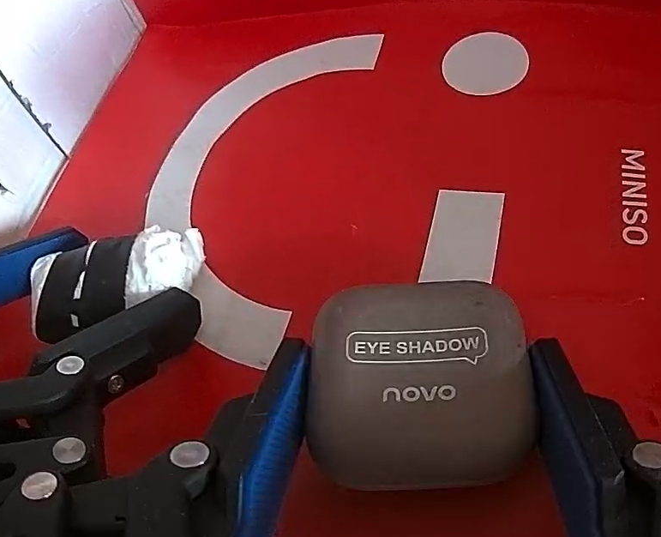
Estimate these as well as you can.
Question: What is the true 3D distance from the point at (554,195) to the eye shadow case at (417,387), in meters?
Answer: Around 0.078m

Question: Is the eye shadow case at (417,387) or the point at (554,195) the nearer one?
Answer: The eye shadow case at (417,387)

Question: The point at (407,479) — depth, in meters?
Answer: Around 0.101m

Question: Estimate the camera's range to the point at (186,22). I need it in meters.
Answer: Around 0.241m

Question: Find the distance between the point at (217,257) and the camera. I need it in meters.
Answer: Around 0.171m

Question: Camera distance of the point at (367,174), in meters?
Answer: Around 0.169m

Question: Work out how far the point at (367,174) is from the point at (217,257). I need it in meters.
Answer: Around 0.056m

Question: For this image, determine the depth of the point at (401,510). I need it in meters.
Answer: Around 0.115m

